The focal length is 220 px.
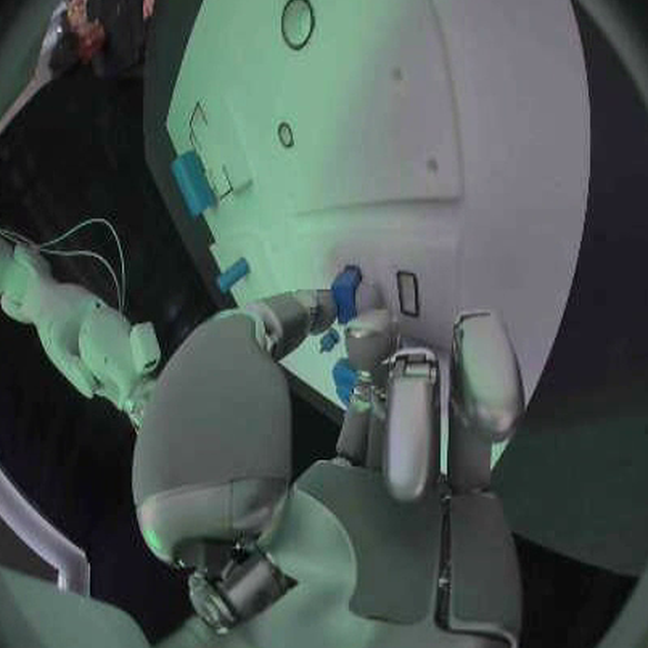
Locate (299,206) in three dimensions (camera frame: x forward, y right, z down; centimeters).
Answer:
(13.6, -1.6, -6.2)

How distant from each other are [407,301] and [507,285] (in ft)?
0.178

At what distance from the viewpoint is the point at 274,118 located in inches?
4.31

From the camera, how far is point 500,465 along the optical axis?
142 mm

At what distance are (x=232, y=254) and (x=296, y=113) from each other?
7.98 inches

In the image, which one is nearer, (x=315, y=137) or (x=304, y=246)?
(x=315, y=137)

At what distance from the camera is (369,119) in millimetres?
78

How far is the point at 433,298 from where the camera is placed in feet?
0.345

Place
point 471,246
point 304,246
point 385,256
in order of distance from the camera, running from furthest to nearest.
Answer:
point 304,246, point 385,256, point 471,246

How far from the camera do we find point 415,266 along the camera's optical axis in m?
0.104

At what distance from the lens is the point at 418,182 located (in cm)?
7.9

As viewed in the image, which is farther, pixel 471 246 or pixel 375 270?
pixel 375 270

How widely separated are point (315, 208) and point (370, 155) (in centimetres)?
4.9

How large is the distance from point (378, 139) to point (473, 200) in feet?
0.146

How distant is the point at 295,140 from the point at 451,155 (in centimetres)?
8.5

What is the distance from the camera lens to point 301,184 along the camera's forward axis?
12.5cm

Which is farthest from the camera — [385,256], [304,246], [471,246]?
[304,246]

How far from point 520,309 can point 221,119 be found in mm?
217

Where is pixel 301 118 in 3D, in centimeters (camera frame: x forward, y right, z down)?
(9.8, -1.2, -8.9)

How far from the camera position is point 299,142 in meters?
0.108

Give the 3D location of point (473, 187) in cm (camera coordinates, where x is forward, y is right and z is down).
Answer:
(6.8, 5.8, -4.4)

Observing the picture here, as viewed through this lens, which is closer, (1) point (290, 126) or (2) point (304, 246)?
(1) point (290, 126)

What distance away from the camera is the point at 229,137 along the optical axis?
14.0 centimetres
